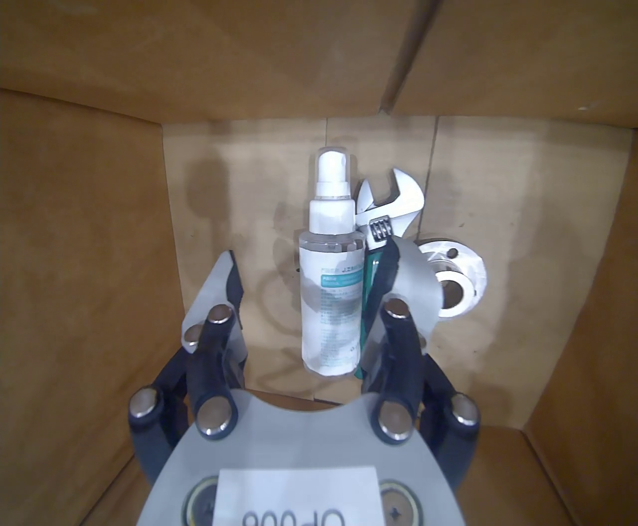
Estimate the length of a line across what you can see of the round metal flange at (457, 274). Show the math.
Physical size ≈ 4.3 cm
Endpoints: (447, 240), (468, 311)
Size in pixels = √((468 − 447)² + (311 − 240)²) = 74 px
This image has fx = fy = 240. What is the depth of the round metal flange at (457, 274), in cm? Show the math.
Depth = focal length × physical size ÷ size in pixels = 240 × 4.3 ÷ 74 = 13.9 cm
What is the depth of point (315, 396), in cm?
20.8
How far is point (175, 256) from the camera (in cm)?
19.3
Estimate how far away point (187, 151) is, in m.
0.17
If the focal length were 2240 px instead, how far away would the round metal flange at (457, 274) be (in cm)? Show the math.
Depth = focal length × physical size ÷ size in pixels = 2240 × 4.3 ÷ 74 = 130.2 cm
